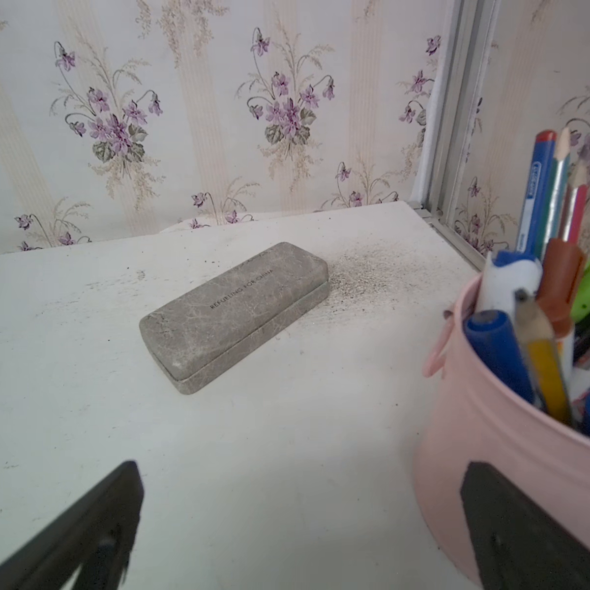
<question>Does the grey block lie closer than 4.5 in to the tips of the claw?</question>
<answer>No.</answer>
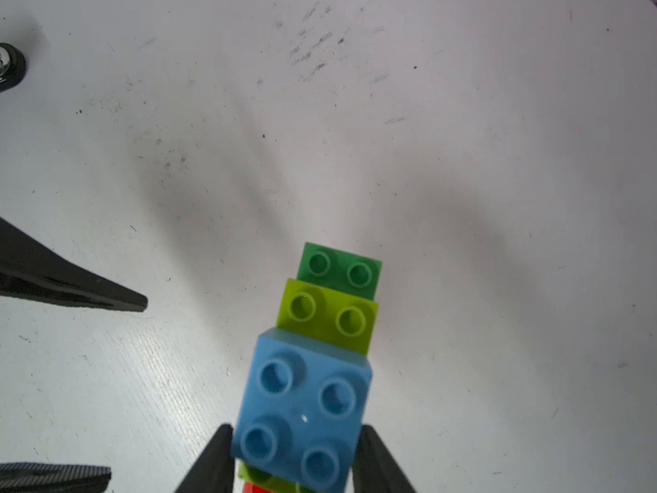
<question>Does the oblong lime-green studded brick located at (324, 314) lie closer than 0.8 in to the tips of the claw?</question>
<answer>No.</answer>
